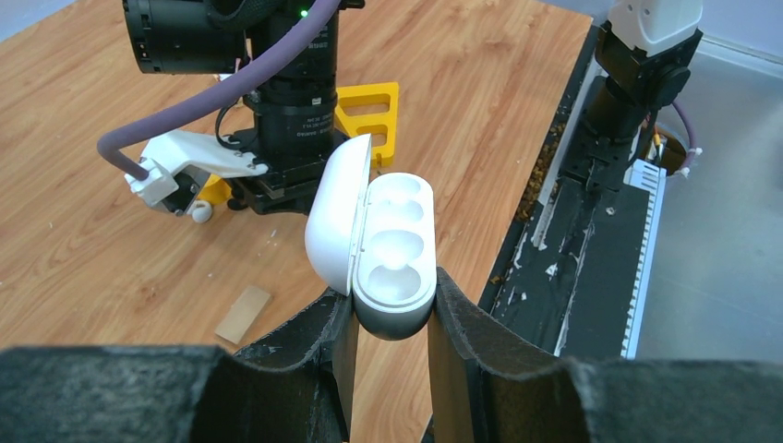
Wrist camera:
Input: From the camera, how far is the lid seen at x=335, y=217, in centimeters? Roughly is fine.
Output: 11 cm.
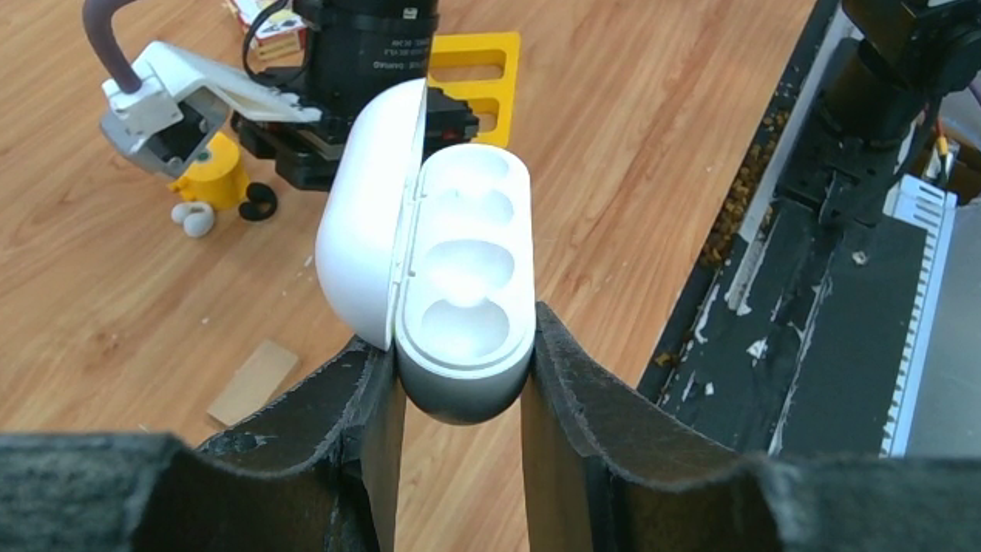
Input: From the camera, how far is the white charging case, in centimeters? Roughly is fine.
Output: 12 cm.
